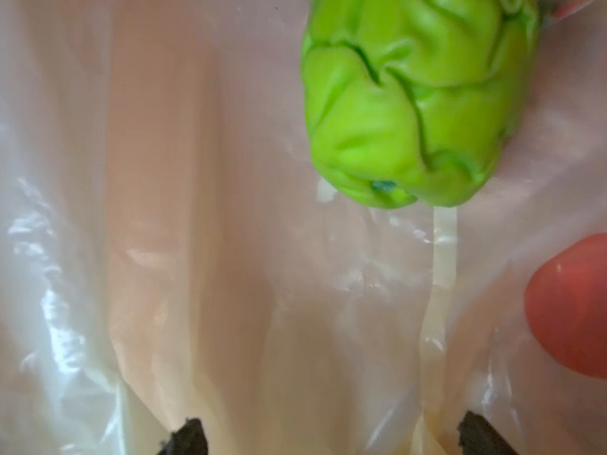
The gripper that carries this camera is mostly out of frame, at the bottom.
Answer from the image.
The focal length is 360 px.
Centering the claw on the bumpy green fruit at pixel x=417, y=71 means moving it 0.022 m to the right and 0.081 m up.
